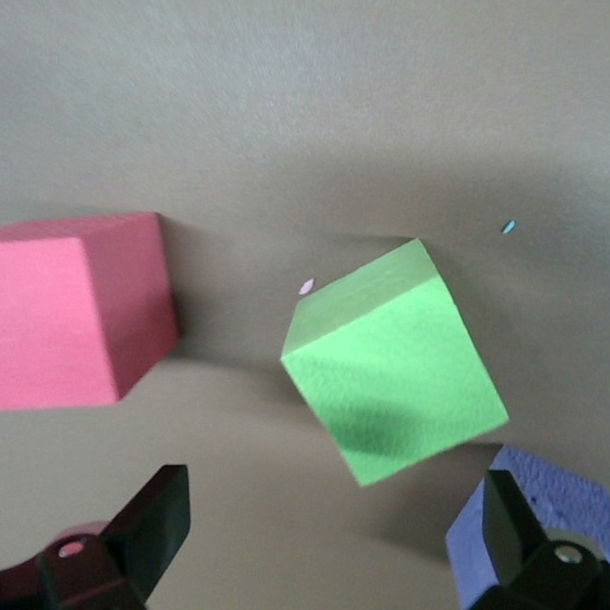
Operator: Which side of the image is free of the red block seen at column 61, row 312, left or right? Format: JSON
Robot: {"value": "right"}
Operator: Counting objects from the left edge of the photo, would the red block seen at column 61, row 312 be counted before the green block seen at column 397, row 365? Format: JSON
Robot: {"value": "yes"}
